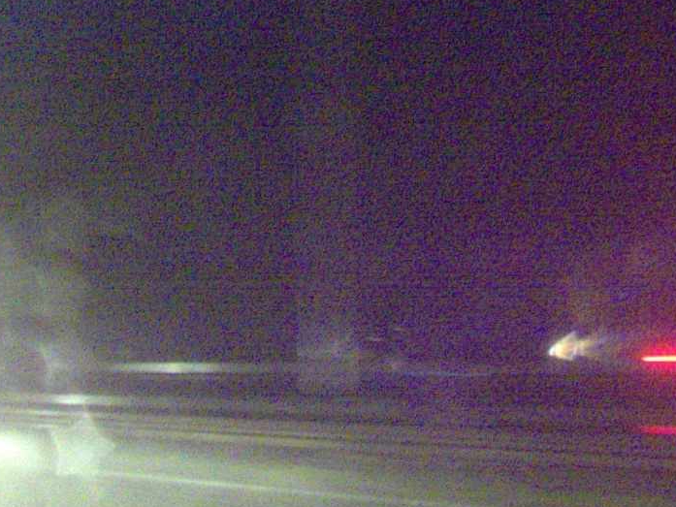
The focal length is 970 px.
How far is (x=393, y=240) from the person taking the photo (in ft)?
164

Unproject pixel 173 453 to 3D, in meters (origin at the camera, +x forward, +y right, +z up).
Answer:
(12.12, -2.08, -2.47)

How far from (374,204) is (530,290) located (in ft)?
31.2

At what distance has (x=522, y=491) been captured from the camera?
968 centimetres

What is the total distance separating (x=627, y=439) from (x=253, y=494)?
366 cm

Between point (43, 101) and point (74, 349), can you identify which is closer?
point (43, 101)

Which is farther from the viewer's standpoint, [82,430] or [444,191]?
[444,191]

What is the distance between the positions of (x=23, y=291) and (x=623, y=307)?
27.6 m

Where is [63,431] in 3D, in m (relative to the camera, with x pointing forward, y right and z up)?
(12.96, -3.79, -2.40)

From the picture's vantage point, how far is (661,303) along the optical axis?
43.9m

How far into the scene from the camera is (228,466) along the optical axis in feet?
37.0

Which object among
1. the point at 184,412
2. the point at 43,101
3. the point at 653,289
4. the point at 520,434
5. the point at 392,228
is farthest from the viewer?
the point at 392,228

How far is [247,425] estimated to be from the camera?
11417mm

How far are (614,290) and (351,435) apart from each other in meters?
34.5

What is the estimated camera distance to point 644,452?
9.51m

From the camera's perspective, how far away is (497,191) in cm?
4982

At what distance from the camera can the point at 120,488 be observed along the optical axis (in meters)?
11.4

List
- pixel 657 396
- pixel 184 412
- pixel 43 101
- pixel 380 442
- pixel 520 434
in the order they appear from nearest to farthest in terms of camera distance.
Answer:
pixel 43 101 < pixel 520 434 < pixel 380 442 < pixel 657 396 < pixel 184 412

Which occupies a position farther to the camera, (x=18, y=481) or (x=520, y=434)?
(x=18, y=481)

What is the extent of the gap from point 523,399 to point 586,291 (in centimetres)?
3554

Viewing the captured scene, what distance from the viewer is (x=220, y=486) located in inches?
423

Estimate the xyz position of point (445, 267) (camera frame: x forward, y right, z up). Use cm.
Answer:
(5034, 502, -74)

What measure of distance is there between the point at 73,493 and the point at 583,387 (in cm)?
591
